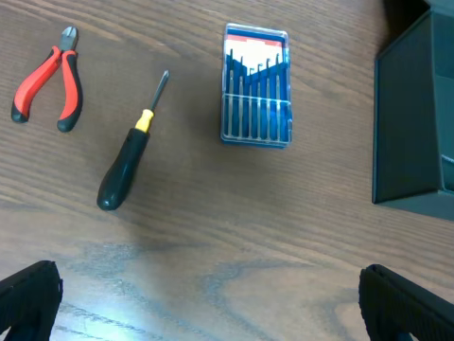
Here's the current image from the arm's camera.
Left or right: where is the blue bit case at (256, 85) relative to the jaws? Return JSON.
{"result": "right"}
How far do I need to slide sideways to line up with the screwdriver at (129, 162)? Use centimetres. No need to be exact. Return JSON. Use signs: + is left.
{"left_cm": 7}
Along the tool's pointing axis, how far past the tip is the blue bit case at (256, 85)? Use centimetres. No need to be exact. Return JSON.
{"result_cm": 25}
